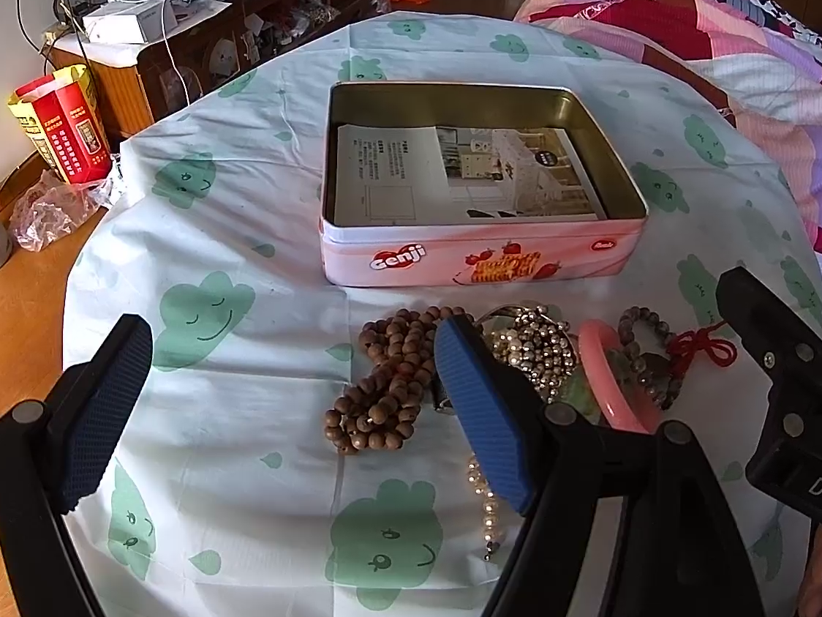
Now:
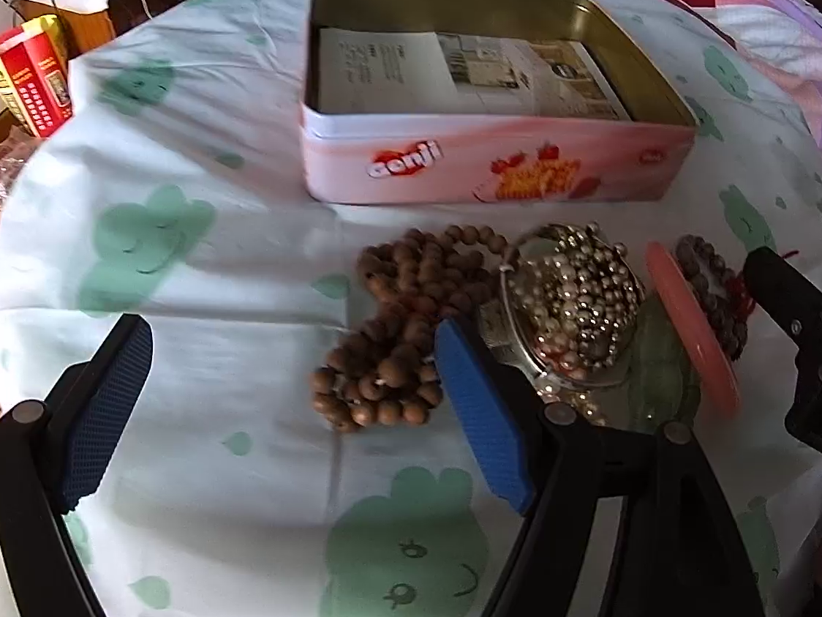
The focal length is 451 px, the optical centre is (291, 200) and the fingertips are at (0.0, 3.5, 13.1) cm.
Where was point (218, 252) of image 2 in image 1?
[257, 325]
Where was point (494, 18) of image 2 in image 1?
[488, 111]
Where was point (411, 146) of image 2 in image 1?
[403, 248]
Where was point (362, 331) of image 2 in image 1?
[358, 386]
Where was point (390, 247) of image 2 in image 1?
[385, 323]
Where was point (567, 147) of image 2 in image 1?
[527, 243]
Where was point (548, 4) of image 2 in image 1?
[536, 97]
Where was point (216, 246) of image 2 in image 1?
[255, 320]
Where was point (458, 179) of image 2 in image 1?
[440, 270]
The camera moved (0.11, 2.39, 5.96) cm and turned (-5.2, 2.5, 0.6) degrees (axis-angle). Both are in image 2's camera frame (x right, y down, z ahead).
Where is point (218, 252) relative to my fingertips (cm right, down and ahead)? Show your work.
In image 1: (257, 325)
Lens distortion: too large to triangulate
Estimated depth ≈ 16.7 cm
Right of the camera = (x − centre x) × depth / focal length = (218 − 291) × 16.7 / 451 = -2.7 cm
Down from the camera = (y − centre y) × depth / focal length = (252 − 200) × 16.7 / 451 = 1.9 cm
From the fingertips = (right, down, depth) − fingertips = (-2.7, 1.9, 16.7) − (0.0, 3.5, 13.1) = (-2.7, -1.6, 3.6) cm
Between the fingers? no
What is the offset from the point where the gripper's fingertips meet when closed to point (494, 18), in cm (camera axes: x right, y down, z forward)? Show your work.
In image 1: (488, 111)
Lens distortion: too large to triangulate
Estimated depth ≈ 26.7 cm
Right of the camera ≈ 13.8 cm
Down from the camera ≈ -12.4 cm
From the fingertips = (right, down, depth) − fingertips = (13.8, -12.4, 26.7) − (0.0, 3.5, 13.1) = (13.8, -15.9, 13.6) cm
Between the fingers? no
